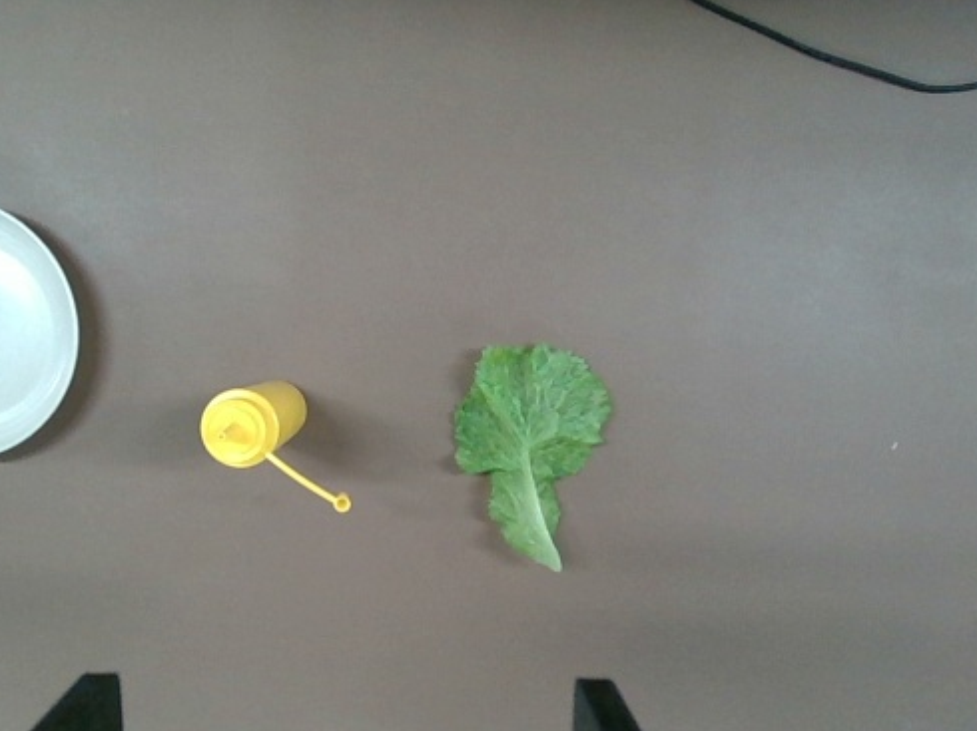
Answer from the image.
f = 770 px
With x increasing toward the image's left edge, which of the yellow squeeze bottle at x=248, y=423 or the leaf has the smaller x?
the leaf
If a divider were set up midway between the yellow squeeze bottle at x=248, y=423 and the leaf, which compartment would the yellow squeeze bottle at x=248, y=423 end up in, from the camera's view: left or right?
left
